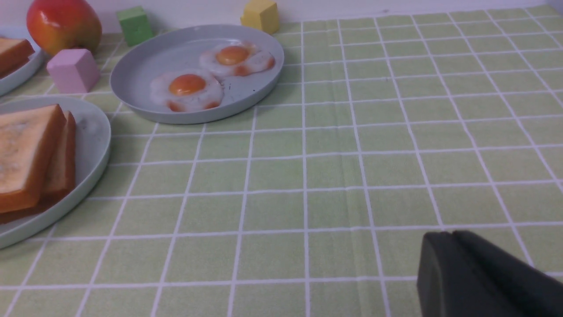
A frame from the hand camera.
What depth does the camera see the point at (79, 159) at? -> 35.9 cm
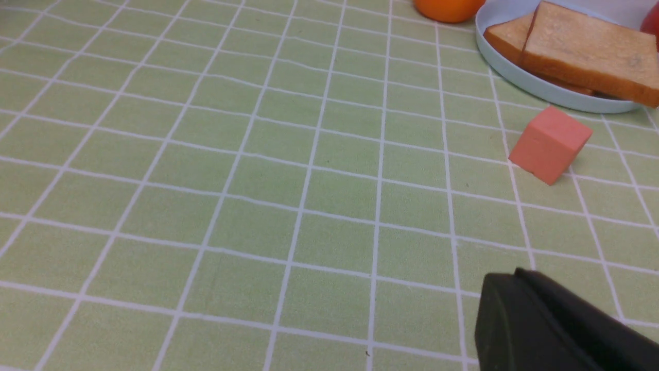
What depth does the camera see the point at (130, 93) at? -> 34.4 cm
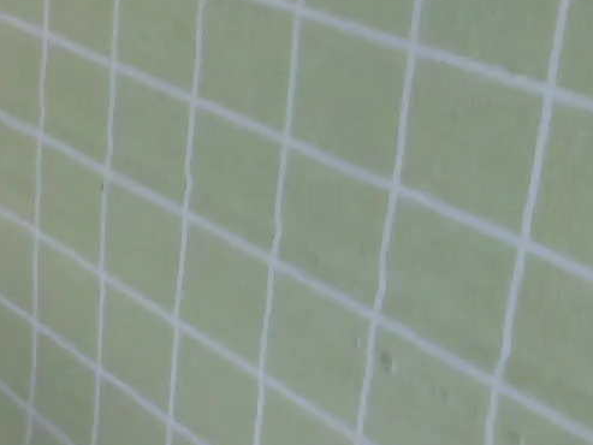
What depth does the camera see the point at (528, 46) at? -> 27.9 cm
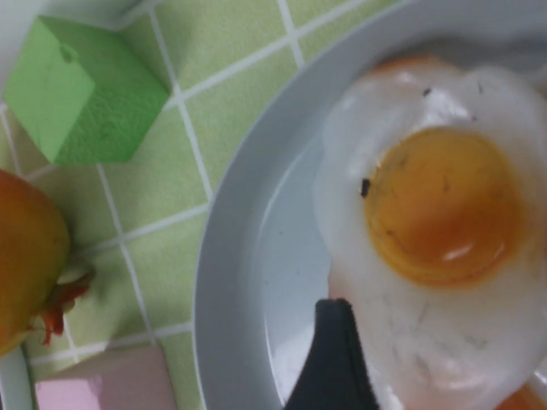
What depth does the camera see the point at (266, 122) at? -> 16.4 cm
